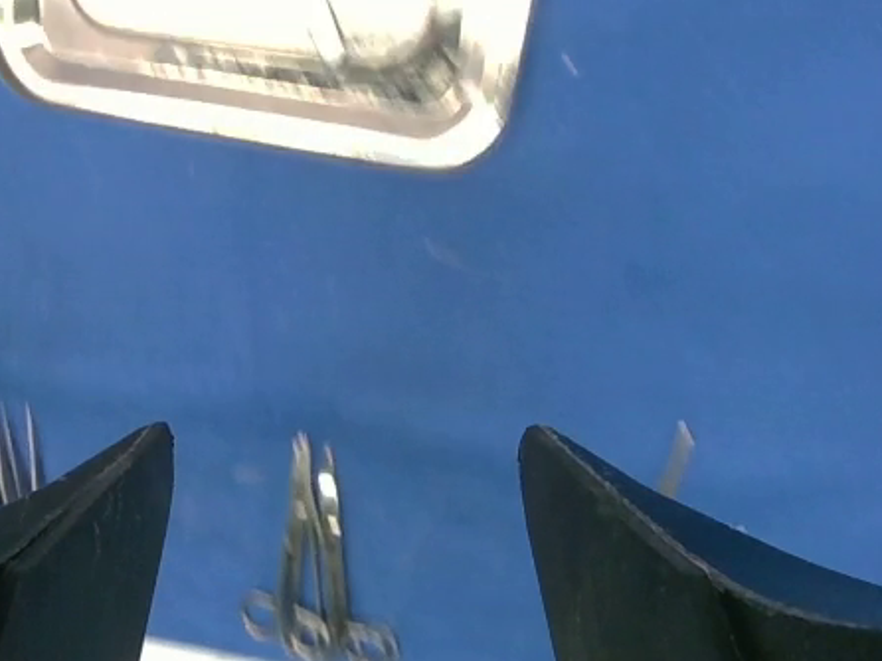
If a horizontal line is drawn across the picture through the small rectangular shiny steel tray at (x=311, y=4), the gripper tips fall below it.
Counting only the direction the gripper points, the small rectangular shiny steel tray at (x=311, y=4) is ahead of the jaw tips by 0.229 m.
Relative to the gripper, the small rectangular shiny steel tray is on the left.
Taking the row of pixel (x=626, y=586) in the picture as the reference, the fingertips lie above it.
